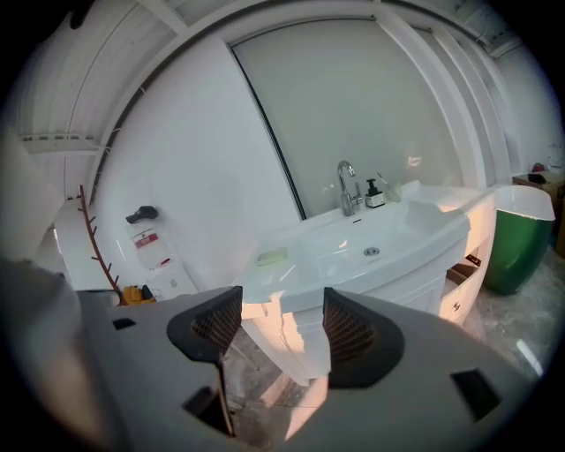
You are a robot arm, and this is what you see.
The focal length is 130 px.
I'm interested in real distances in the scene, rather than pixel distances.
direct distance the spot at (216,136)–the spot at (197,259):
91.1 cm.
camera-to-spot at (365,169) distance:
74.9 cm.
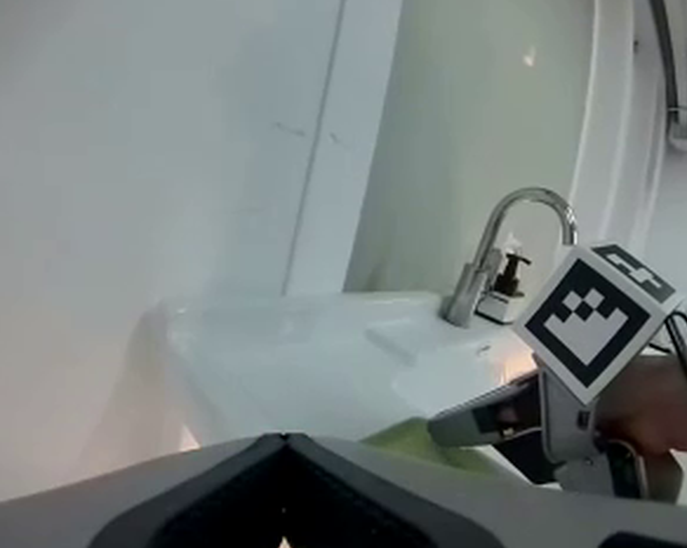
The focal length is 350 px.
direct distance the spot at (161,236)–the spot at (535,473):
37.8 cm.
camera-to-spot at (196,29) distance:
26.8 cm.
